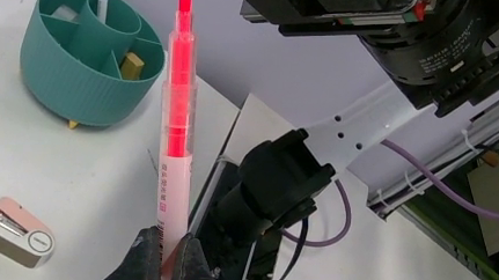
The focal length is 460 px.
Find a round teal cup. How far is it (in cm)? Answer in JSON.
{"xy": [76, 61], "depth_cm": 43.6}
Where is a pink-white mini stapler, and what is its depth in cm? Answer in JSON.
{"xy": [15, 234], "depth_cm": 38.3}
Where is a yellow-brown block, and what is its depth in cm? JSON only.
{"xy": [132, 64], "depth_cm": 51.0}
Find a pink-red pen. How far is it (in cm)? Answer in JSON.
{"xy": [177, 122], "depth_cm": 12.7}
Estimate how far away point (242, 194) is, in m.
0.504
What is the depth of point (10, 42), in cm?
53.7
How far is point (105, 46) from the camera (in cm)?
46.8
